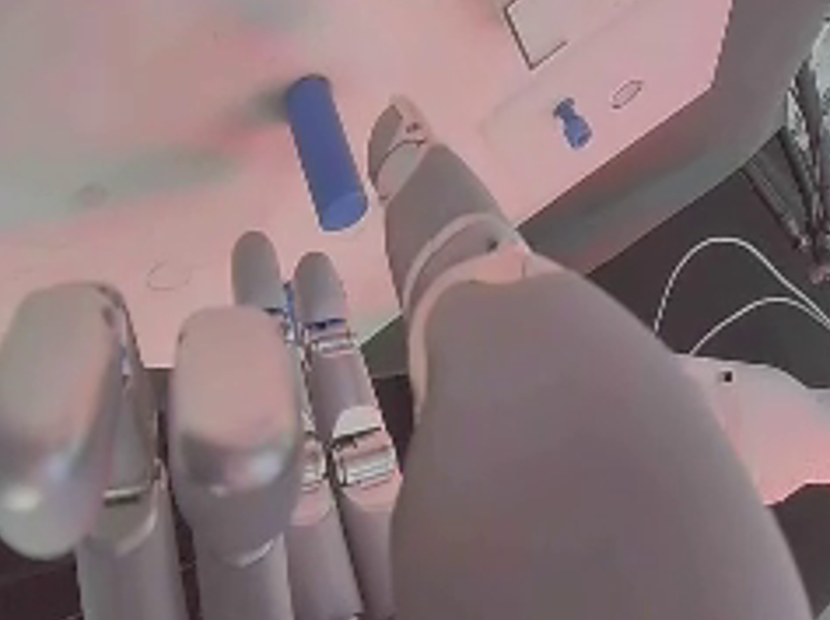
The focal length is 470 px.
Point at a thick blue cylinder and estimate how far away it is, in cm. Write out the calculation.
Pixel: (320, 138)
Opposite edges: (302, 78), (348, 226)
Apparent size = √((348 − 302)² + (226 − 78)²) = 155 px
Actual size ≈ 4.4 cm
Distance = focal length × actual size ÷ apparent size = 470 × 4.4 ÷ 155 = 13.3 cm
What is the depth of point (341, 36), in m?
0.14
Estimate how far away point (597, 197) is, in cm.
43.0
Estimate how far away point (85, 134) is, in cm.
11.3
